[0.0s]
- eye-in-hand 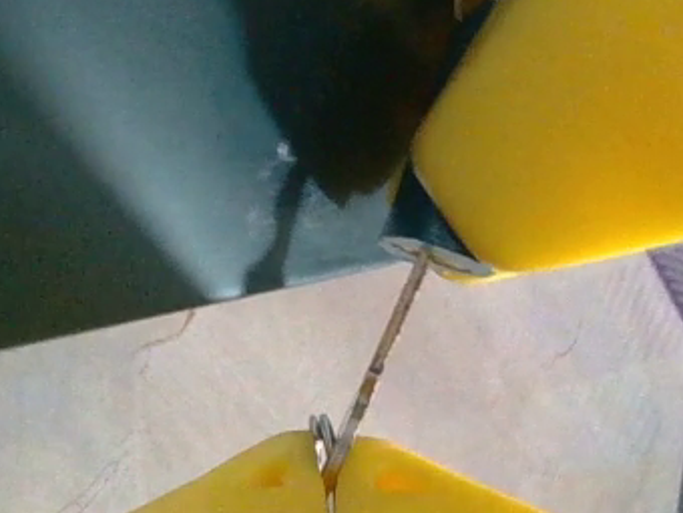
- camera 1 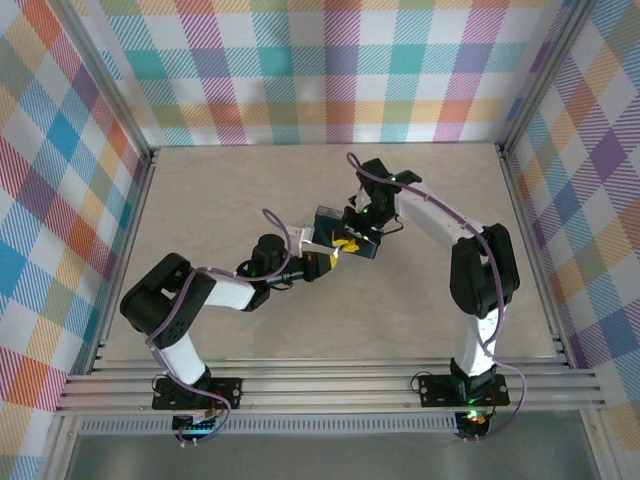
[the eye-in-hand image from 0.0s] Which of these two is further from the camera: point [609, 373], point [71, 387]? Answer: point [609, 373]
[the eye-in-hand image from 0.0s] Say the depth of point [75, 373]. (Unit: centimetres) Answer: 18.0
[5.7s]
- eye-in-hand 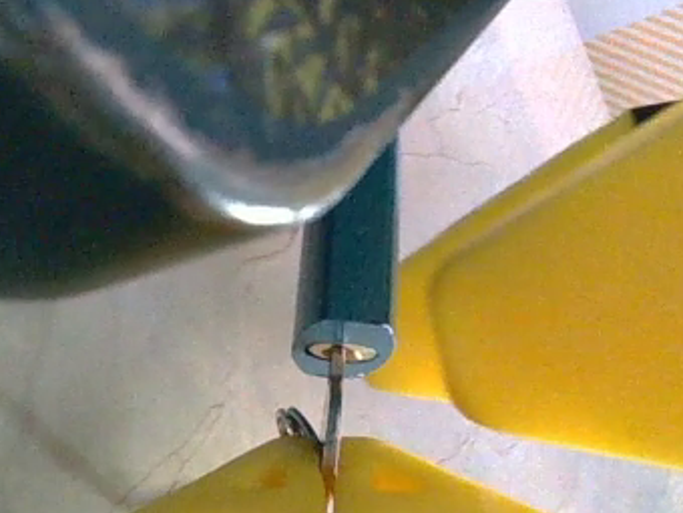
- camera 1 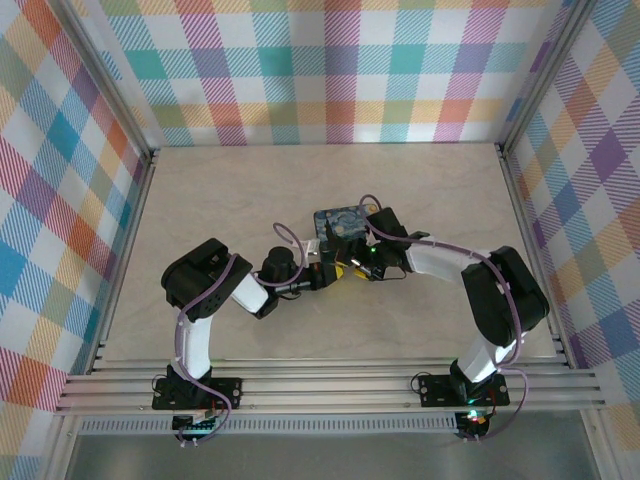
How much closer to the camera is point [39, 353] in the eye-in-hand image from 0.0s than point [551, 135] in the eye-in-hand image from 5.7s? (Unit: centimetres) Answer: 21.8
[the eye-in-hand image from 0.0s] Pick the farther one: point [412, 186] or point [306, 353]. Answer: point [306, 353]
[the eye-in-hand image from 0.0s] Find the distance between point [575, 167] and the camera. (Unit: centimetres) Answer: 6.4
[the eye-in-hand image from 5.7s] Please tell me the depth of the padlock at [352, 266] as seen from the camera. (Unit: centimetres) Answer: 9.4
